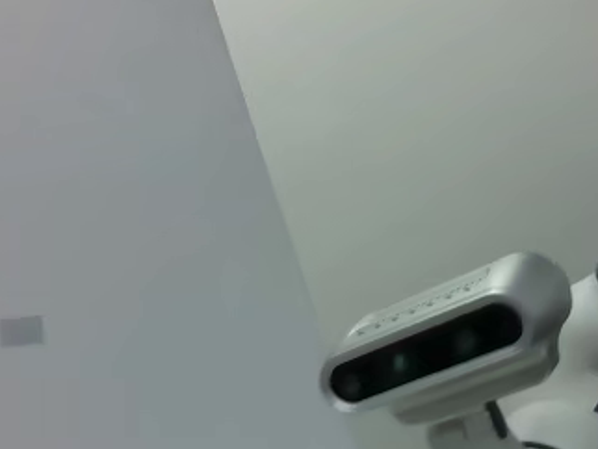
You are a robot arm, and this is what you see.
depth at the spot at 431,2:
223 cm
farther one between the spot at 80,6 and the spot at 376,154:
the spot at 376,154
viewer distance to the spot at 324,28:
221 cm
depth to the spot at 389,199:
225 cm
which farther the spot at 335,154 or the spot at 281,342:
the spot at 335,154
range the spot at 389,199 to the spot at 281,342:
146 cm
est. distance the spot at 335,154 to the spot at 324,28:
24 cm
